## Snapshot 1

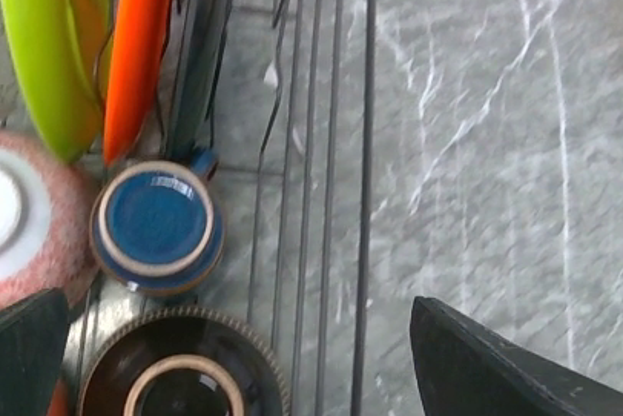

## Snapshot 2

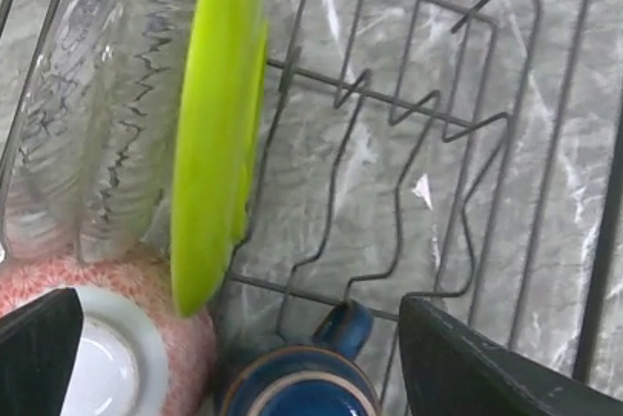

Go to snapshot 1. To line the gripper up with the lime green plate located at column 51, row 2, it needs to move 0.086 m left.
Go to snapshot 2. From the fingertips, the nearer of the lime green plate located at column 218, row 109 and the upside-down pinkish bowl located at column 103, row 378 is the lime green plate.
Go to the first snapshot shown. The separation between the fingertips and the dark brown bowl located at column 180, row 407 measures 0.136 m.
